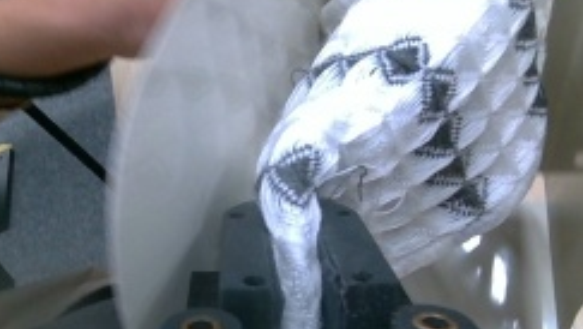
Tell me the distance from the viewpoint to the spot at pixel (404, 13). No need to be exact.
About 115 mm.
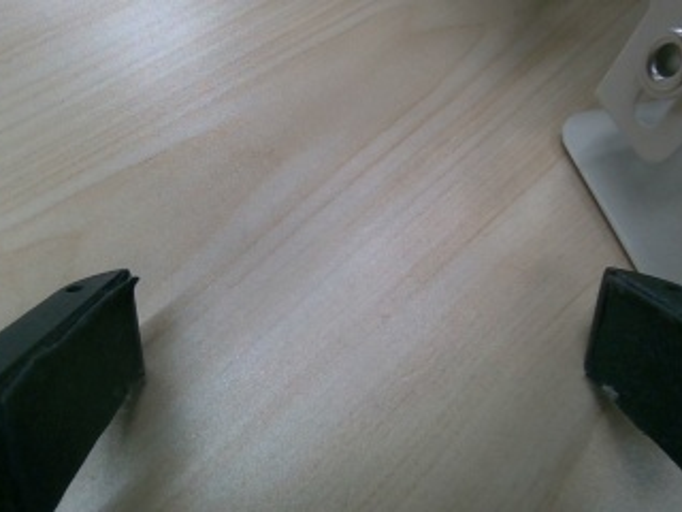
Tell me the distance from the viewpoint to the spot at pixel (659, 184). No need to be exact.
About 124 mm.
